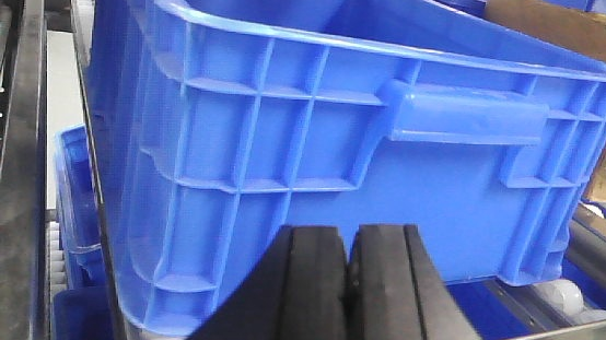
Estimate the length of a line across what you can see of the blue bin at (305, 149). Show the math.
Real size ~ 38.8 cm
Endpoints: (93, 119), (582, 190)
Apparent size = sqrt((582 - 93)**2 + (190 - 119)**2) = 494 px
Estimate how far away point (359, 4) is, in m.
0.669
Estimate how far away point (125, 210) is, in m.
0.307
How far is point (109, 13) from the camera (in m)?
0.426
